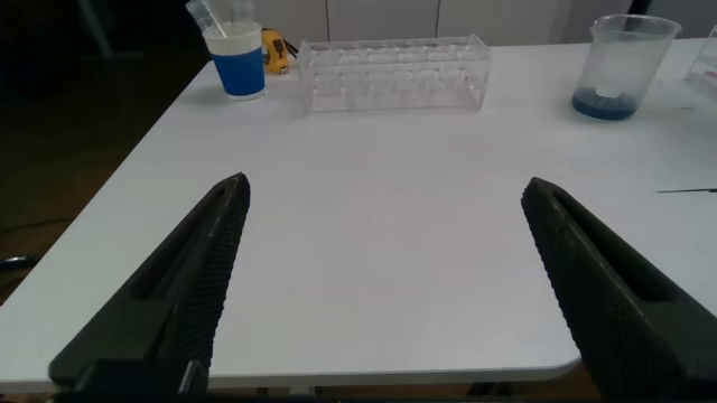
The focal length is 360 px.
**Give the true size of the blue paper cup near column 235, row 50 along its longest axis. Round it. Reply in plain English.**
Judging from the image, the blue paper cup near column 235, row 50 is about 0.10 meters long.

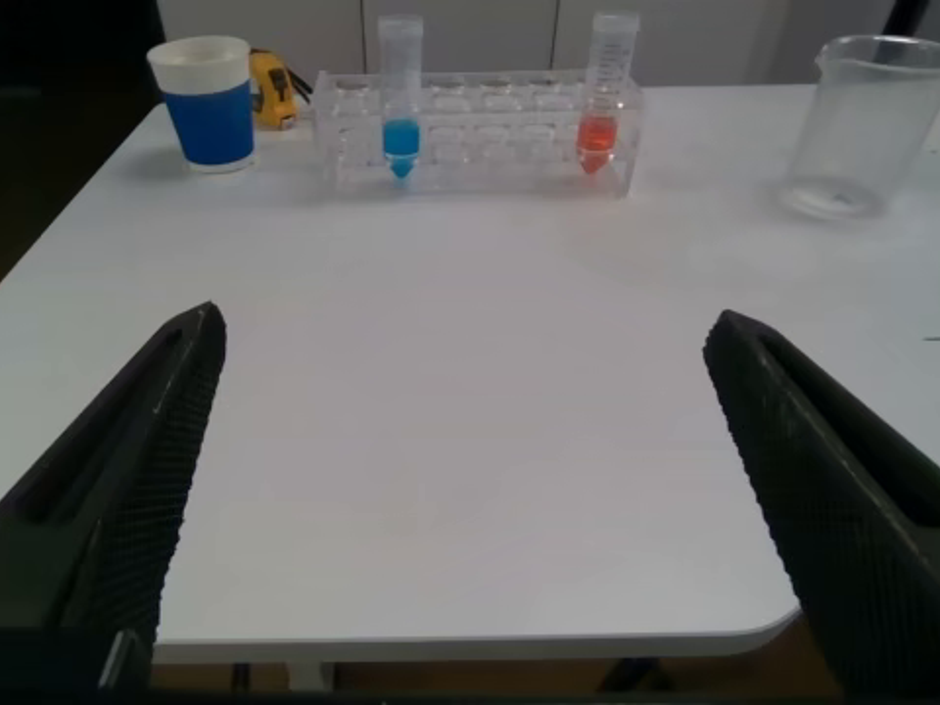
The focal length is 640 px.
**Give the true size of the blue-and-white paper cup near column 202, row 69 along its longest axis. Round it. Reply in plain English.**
Judging from the image, the blue-and-white paper cup near column 202, row 69 is about 0.11 meters long.

